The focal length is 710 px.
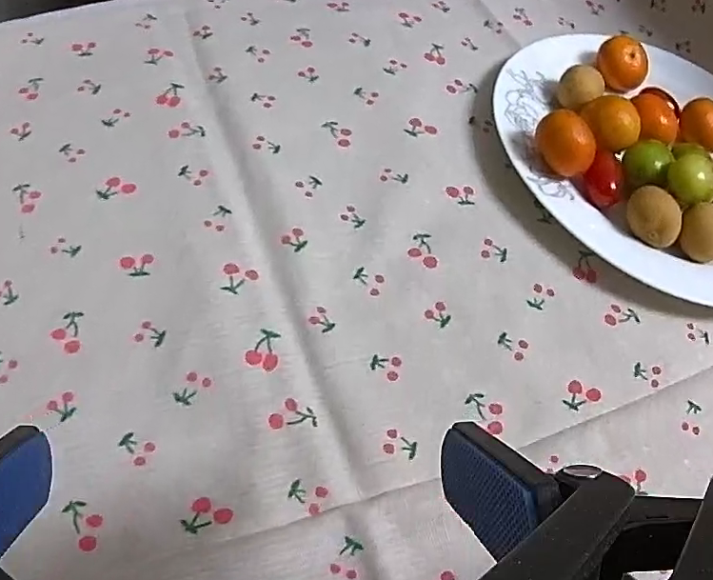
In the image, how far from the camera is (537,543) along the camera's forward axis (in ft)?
0.27

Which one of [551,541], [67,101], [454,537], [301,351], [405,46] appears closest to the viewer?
[551,541]

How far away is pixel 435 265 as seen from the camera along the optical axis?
0.31 meters

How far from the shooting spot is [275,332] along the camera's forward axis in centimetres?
27.7

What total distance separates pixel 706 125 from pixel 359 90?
0.20 metres

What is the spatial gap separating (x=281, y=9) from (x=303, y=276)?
0.20 m

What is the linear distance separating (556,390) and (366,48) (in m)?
0.22

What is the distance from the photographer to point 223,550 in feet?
0.74

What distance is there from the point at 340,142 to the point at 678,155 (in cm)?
18.0

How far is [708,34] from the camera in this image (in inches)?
17.31

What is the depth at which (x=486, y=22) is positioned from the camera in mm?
429

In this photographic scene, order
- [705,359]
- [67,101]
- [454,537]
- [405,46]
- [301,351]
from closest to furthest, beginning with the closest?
[454,537], [301,351], [705,359], [67,101], [405,46]

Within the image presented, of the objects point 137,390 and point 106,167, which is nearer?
point 137,390

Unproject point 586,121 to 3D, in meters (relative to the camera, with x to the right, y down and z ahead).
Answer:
(0.121, -0.085, 0.347)

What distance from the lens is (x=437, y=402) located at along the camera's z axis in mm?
270

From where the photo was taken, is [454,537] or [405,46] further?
[405,46]

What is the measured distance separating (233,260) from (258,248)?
0.01 metres

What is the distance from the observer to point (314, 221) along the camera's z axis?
0.31 m

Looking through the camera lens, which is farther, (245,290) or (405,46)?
(405,46)

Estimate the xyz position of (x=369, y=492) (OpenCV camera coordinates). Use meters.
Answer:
(0.006, 0.071, 0.244)

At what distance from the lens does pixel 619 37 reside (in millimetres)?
385

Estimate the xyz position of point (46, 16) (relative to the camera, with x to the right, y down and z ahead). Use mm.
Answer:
(-183, -165, 375)

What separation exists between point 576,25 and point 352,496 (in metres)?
0.36
